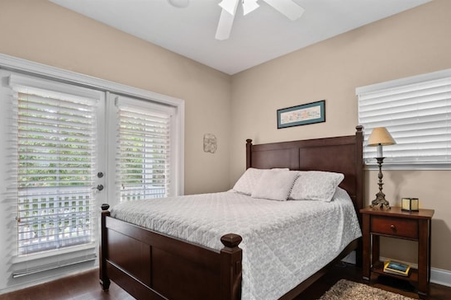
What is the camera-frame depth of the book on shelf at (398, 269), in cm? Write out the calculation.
Opposite edges: (383, 265), (410, 270)
Real size across the line of sight ≈ 24.8 cm
Size in the image = sqrt((410 - 383)^2 + (270 - 265)^2) = 27 px
Focal length ≈ 250 px
Depth = focal length * real size / size in the image = 250 * 24.8 / 27 = 229.6 cm
